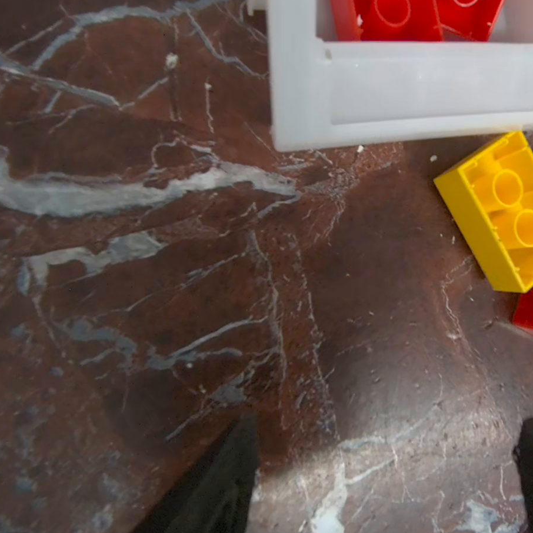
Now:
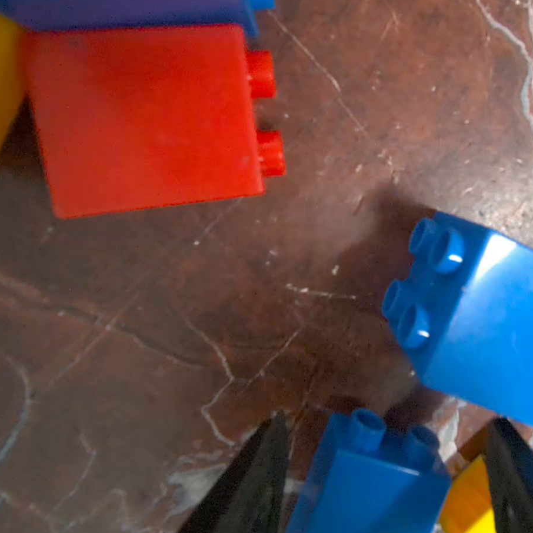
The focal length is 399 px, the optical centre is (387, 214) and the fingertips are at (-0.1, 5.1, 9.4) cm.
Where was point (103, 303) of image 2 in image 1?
[490, 373]
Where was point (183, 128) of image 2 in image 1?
out of view
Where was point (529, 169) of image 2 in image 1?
out of view
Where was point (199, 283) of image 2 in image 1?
[531, 389]
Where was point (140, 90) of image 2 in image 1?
out of view
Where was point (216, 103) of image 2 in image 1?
out of view
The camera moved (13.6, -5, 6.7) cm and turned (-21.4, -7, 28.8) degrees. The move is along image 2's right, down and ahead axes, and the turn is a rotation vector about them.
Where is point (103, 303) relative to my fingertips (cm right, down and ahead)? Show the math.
Match in image 1: (490, 373)
Lens distortion: small
Corrected for the turn = (490, 373) rotated by (21.4, 7, -28.8) degrees = (564, 146)
Disparity in x = 564 - 103 = 461 px
Pixels from centre = 564 - 387 = 177 px
Depth = (focal length × move right - pixels from centre × move ahead) / disparity = (399 × 13.6 - 177 × 6.7) / 461 = (5426.4 - 1185.9) / 461 = 4240.5 / 461 = 9.2 cm
Right of the camera ≈ -6.6 cm
Down from the camera ≈ 1.9 cm
Offset = (right, down, depth) - fingertips = (-6.6, 1.9, 9.2) - (-0.1, 5.1, 9.4) = (-6.5, -3.2, -0.2) cm
Would closing now pinch that exact spot? no
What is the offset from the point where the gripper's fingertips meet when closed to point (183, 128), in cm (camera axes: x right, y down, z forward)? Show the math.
Match in image 1: out of view, so can't triangulate
Estimated depth ≈ 7.7 cm
Right of the camera = (x - centre x) × depth / focal length = (183 - 387) × 7.7 / 399 = -3.9 cm
Down from the camera = (y - centre y) × depth / focal length = (128 - 214) × 7.7 / 399 = -1.7 cm
Offset = (right, down, depth) - fingertips = (-3.9, -1.7, 7.7) - (-0.1, 5.1, 9.4) = (-3.8, -6.8, -1.7) cm
Would closing now pinch that exact spot? no
